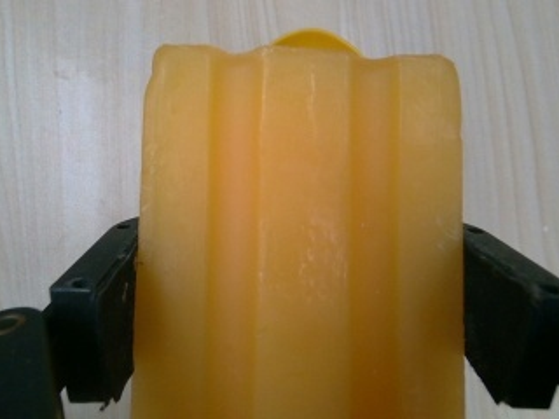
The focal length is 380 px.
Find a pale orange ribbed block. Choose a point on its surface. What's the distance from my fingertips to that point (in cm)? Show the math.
Where the fingertips would meet: pixel (284, 231), depth ~ 11.2 cm
Pale orange ribbed block: pixel (304, 157), depth ~ 7.4 cm
Forward = object depth - fingertip depth = 7.4 - 11.2 = -3.8 cm
Right of the fingertips ~ 0.1 cm
Down from the fingertips ~ -1.6 cm
Straight-line distance = sqrt(forward**2 + right**2 + down**2) = sqrt((-3.8)**2 + 0.1**2 + (-1.6)**2) = 4.1 cm
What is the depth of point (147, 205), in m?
0.076
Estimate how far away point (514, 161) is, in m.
0.219
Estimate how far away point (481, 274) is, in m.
0.075
